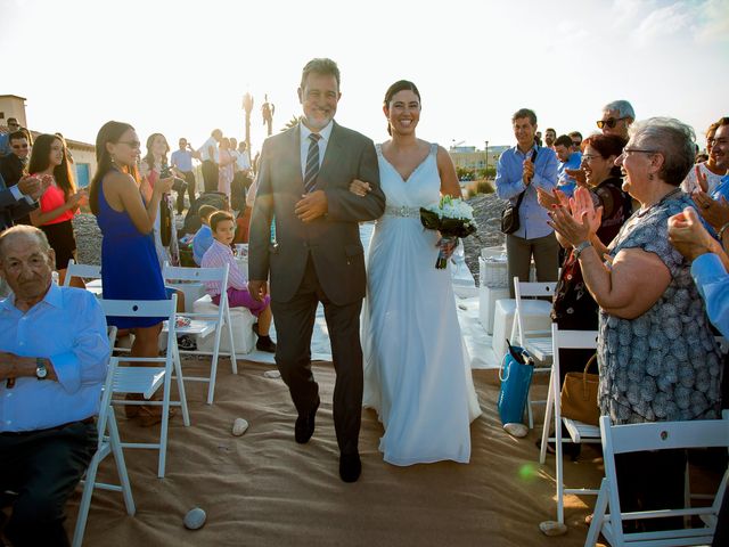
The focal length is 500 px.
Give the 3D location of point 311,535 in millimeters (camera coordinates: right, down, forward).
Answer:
(-307, 1514, 2895)

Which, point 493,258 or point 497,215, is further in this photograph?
point 497,215

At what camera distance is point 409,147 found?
152 inches

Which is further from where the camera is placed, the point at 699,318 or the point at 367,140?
the point at 367,140

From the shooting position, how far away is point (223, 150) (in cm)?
1353

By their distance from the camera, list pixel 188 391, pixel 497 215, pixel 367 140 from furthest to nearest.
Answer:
pixel 497 215
pixel 188 391
pixel 367 140

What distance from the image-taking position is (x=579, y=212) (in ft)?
8.57

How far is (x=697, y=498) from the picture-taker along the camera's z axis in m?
3.21

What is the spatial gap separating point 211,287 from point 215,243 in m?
0.56

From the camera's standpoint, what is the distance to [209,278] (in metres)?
5.23

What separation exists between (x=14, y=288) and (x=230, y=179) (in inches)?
480

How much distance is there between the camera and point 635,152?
2.29 metres

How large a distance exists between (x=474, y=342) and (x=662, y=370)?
4046 mm

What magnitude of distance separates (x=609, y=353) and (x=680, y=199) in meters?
0.77

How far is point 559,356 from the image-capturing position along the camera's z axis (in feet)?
12.2

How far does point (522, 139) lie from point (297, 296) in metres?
3.49

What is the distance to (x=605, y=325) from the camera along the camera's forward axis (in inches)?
96.2

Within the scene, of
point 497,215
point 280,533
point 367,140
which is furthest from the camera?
point 497,215

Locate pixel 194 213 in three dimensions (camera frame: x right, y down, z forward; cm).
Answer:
(-409, -143, 1199)

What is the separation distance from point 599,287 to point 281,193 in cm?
213

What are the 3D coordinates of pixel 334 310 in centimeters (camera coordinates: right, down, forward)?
(-21, 25, 344)

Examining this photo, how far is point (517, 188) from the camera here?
560 cm

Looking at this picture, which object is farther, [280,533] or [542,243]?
[542,243]
